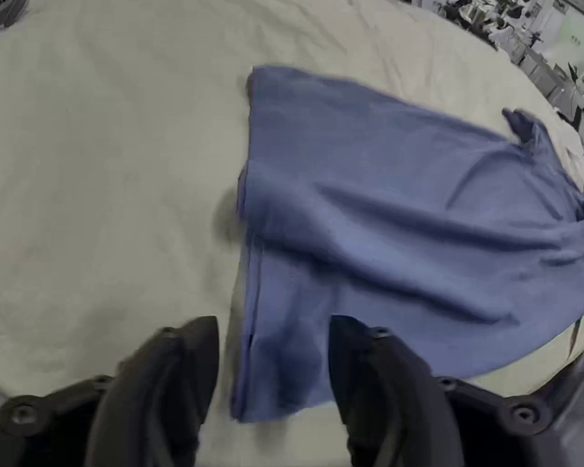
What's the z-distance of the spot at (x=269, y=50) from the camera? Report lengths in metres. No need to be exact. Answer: 0.24 m
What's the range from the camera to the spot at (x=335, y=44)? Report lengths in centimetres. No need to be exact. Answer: 29 cm
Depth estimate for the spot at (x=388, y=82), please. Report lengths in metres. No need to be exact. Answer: 0.28 m
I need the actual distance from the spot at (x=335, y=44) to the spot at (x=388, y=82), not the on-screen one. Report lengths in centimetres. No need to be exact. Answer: 9 cm
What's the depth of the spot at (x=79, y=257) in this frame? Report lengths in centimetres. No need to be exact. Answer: 12 cm
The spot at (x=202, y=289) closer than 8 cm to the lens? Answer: no
